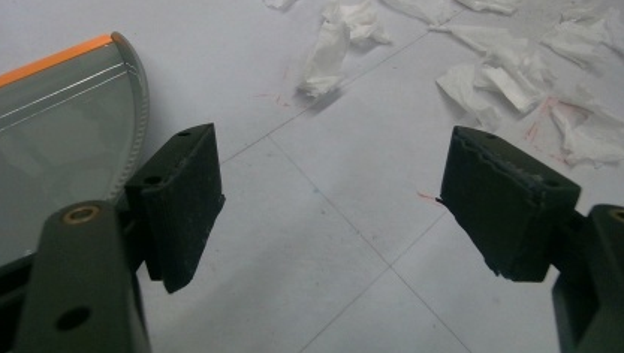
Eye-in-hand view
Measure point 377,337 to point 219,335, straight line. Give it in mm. Looks like 65 mm.
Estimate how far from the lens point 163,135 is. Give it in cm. 17.5 cm from the camera.
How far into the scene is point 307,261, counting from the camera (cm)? The camera is 14.7 cm from point 307,261.
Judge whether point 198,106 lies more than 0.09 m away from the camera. yes
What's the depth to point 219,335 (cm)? 13.1 cm.
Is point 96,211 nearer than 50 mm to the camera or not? no
